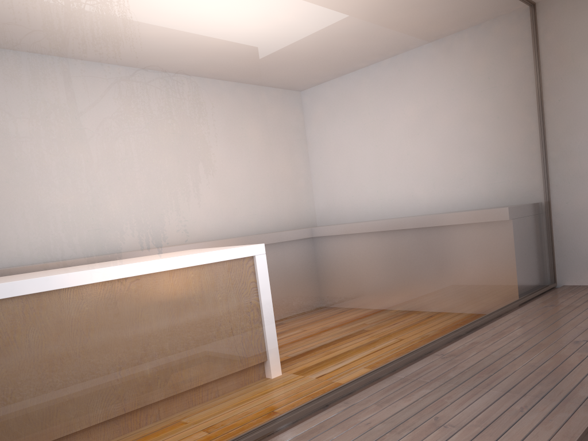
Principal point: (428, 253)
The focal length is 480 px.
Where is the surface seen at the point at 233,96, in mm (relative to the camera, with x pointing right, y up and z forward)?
(-784, 615, 1897)

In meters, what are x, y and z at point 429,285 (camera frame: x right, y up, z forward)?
(0.00, -0.19, 2.87)

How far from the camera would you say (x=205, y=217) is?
1798 mm

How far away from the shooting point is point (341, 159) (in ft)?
7.69

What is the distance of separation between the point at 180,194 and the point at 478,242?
2027 millimetres

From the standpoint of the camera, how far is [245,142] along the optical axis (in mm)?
1935

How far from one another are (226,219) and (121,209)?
1.19 ft

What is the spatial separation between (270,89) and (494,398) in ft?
5.33

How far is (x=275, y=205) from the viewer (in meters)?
2.04

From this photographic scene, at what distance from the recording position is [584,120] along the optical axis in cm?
402

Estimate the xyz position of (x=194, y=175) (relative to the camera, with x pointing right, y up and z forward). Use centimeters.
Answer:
(-87, 28, 177)

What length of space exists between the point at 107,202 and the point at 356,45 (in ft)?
4.66

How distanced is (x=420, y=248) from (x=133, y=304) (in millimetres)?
1536

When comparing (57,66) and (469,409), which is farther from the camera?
(469,409)

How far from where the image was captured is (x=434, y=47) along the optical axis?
2969mm

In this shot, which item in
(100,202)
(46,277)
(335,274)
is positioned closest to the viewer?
(46,277)

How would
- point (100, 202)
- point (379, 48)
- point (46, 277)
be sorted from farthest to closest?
point (379, 48) > point (100, 202) > point (46, 277)

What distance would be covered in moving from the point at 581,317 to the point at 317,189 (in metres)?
1.94

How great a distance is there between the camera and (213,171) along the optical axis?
1826mm

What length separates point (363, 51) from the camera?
2.48 metres

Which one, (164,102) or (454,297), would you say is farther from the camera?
(454,297)

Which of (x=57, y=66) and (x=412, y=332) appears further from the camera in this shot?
(x=412, y=332)

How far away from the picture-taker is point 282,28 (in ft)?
6.84
